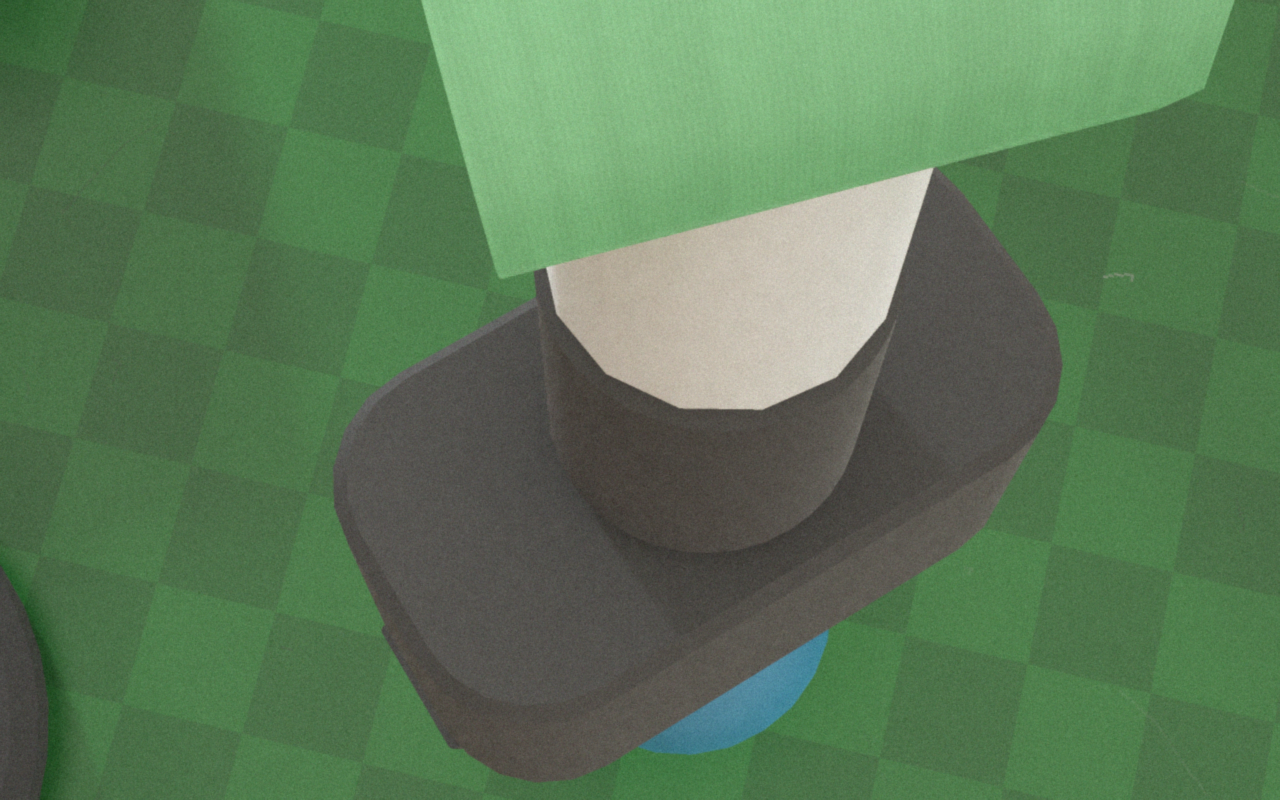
distance from the surface at (816, 698) to the surface at (1219, 502)? A rough figure will do.

11 centimeters

Which one is closer up, the surface at (984, 62) or the surface at (797, 658)?

the surface at (984, 62)

Give me the range from the camera to the surface at (126, 791). A rough figure will do.

47 centimeters

Give me the depth of the surface at (816, 698). A rough figure will do.

47 centimeters

Depth of the surface at (781, 324) from the viewer? A rough figure will do.

20 centimeters

How distant is the surface at (126, 791) from the surface at (984, 62)? A rough figure will do.

38 centimeters

